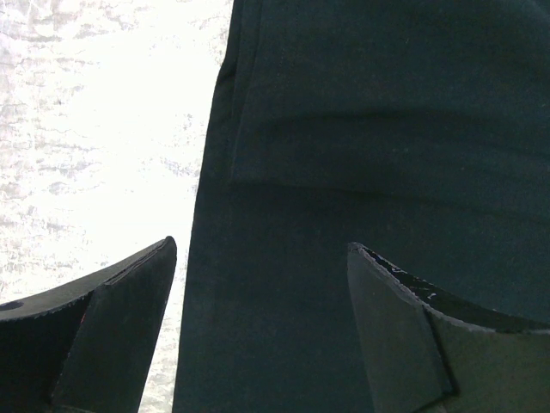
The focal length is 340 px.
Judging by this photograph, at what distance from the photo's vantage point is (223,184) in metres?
0.22

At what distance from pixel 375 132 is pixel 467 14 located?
0.09 m

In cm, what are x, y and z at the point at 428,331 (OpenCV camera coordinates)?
(3.3, 2.6, 7.1)

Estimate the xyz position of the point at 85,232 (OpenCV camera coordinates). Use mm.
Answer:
(-127, 16, 225)

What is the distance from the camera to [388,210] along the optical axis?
233 millimetres

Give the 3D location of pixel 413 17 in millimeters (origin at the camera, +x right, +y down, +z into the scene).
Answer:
(82, -112, 195)

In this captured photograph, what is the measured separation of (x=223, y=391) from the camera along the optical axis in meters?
0.26

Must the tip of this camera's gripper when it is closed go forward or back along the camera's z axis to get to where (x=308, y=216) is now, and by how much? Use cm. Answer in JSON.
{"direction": "forward", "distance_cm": 8.0}

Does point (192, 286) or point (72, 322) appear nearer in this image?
point (72, 322)

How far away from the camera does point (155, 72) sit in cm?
20.1

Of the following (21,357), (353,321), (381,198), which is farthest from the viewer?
(353,321)

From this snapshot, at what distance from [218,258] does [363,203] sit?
106 millimetres

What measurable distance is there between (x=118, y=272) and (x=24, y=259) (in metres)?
0.18

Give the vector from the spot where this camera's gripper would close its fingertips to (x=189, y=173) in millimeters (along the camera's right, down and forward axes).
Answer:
(-49, -41, 69)

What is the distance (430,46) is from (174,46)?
153 mm

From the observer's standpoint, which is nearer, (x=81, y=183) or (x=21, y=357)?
(x=21, y=357)

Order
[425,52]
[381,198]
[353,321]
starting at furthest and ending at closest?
[353,321] > [381,198] > [425,52]

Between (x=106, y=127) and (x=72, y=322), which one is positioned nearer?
(x=72, y=322)

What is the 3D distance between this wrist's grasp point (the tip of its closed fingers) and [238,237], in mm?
83

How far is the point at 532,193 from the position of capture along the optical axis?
0.23 metres

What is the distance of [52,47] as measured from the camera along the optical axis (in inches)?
7.63

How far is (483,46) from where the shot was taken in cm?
20.2

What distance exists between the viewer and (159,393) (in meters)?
0.26

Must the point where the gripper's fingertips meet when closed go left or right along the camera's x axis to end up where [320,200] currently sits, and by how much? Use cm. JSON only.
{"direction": "right", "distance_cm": 3.8}

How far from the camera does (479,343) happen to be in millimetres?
53

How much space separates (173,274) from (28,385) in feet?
0.27
